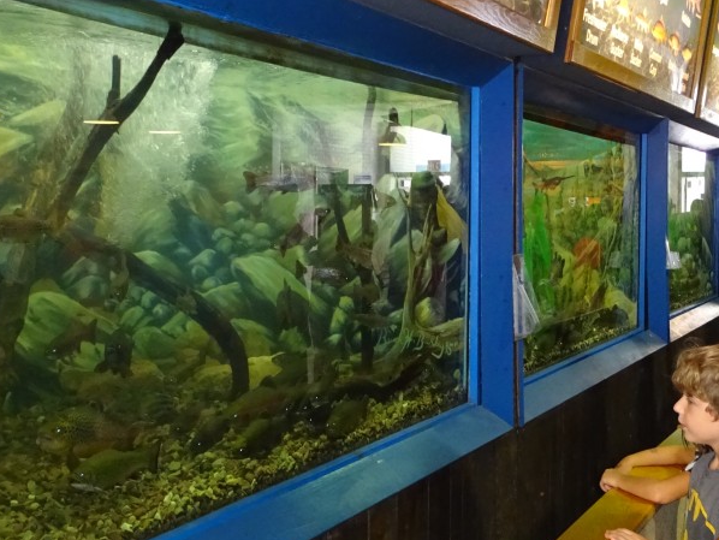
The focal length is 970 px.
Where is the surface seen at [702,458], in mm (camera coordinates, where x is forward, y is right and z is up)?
(2635, 944, -519)

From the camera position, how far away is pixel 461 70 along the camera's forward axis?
113 inches

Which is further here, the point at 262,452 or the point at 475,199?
the point at 475,199

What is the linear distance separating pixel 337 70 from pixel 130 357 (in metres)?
0.97

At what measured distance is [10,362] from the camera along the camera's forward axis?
64.9 inches

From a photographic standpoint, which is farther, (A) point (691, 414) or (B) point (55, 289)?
(A) point (691, 414)

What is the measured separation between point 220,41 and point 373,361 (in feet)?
3.37

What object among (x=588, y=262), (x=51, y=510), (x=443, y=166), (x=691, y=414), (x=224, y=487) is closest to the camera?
(x=51, y=510)

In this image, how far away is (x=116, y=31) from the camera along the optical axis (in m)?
1.84

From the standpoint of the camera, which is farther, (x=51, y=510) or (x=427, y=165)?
(x=427, y=165)

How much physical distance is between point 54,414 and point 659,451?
7.72 ft

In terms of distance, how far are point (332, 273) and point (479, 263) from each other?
68 centimetres

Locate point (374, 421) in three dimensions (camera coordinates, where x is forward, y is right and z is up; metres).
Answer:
(2.66, 0.04, -0.42)

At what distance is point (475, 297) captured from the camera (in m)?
3.06

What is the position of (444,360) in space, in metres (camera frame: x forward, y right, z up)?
(3.03, 0.27, -0.28)

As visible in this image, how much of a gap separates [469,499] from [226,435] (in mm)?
930

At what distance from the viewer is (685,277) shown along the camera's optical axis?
616 cm

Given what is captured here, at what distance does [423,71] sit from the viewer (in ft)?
8.98

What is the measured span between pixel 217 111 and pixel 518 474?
1.67 m

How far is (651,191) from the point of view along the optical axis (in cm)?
485

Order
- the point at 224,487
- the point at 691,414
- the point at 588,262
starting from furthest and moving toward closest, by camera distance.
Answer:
1. the point at 588,262
2. the point at 691,414
3. the point at 224,487

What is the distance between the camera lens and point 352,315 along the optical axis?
8.63 feet

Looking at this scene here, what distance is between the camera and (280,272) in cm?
233
